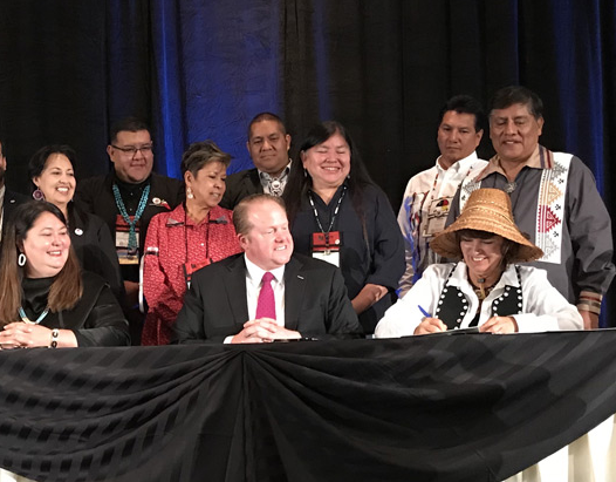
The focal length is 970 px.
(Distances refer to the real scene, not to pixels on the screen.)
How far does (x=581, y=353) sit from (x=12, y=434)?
1523mm

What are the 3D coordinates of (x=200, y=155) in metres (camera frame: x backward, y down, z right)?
(-3.75, -0.33, -0.42)

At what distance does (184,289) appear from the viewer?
374 centimetres

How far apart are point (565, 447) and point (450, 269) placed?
0.91 metres

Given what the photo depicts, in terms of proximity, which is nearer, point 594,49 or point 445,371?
point 445,371

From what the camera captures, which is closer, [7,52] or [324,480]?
[324,480]

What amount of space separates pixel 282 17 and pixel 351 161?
5.47 ft

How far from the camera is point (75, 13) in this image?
17.7ft

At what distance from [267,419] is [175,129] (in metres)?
3.21

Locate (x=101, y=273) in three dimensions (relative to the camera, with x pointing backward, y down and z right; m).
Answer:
(-3.93, 0.13, -0.85)

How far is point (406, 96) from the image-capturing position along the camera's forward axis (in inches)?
200

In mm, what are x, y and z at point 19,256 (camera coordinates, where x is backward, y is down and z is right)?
(-3227, 51, -978)

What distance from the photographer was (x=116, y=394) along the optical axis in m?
2.58

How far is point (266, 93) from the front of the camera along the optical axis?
5428mm

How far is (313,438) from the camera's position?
2511 millimetres

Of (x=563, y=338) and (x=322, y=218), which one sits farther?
(x=322, y=218)

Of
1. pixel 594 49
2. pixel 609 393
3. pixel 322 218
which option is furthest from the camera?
pixel 594 49

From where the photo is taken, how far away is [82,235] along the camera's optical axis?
156 inches

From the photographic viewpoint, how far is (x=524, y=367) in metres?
2.53

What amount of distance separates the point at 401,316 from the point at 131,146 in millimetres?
1696

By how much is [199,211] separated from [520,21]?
2.24m

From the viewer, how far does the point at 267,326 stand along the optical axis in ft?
9.64

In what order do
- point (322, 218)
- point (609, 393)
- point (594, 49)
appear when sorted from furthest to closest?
point (594, 49) > point (322, 218) > point (609, 393)
